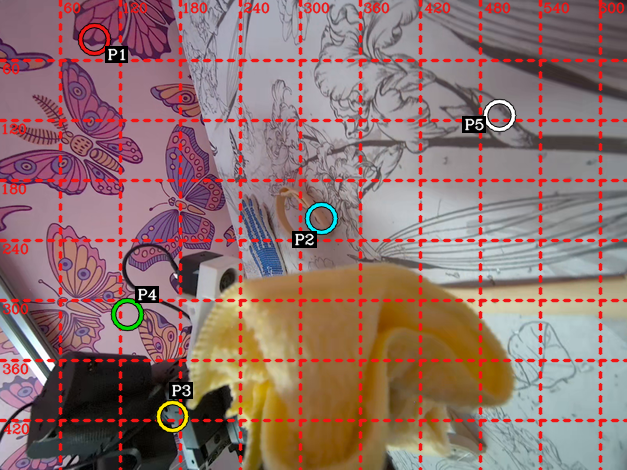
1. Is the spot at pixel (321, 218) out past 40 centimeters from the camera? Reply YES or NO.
NO.
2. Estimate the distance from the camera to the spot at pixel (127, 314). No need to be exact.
About 60 centimeters.
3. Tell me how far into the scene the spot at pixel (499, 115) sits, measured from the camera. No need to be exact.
About 12 centimeters.
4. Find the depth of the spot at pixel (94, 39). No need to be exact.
About 47 centimeters.
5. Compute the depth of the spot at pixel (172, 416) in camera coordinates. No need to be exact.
About 20 centimeters.
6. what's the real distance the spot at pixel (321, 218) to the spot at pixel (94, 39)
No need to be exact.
About 53 centimeters.
